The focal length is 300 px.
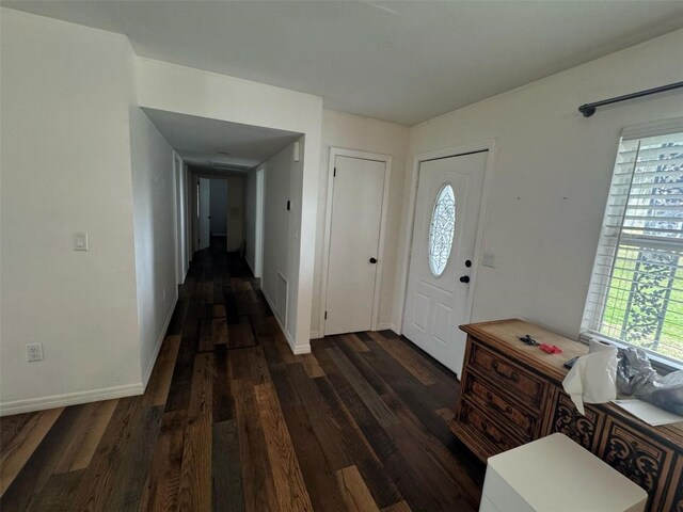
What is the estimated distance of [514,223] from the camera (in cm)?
218

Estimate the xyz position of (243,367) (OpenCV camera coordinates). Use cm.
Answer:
(-86, 99, 262)

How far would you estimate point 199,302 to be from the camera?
4188 millimetres

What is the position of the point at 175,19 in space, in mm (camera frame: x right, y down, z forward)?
(-912, -1300, 1627)

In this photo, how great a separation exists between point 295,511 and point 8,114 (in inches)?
103

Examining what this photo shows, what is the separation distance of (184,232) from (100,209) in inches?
144

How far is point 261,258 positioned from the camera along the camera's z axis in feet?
17.2

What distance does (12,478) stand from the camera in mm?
1477

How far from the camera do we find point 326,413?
210 cm

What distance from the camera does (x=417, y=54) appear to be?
1.81 meters

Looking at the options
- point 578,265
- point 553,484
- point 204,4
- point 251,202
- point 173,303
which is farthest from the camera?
point 251,202

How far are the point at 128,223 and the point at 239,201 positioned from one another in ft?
19.8

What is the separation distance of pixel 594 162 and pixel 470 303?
4.28 ft

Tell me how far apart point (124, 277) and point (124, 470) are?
3.74ft

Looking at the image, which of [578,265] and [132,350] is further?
[132,350]

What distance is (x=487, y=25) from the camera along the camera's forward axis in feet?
4.90

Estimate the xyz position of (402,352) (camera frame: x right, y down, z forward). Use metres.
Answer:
(0.64, 1.01, 3.09)

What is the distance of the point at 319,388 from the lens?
94.0 inches

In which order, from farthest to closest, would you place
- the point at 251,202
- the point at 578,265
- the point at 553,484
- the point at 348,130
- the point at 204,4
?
1. the point at 251,202
2. the point at 348,130
3. the point at 578,265
4. the point at 204,4
5. the point at 553,484

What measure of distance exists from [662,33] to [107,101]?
120 inches

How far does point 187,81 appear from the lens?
2.19 meters

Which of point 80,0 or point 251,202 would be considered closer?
point 80,0

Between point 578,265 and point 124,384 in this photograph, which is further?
point 124,384
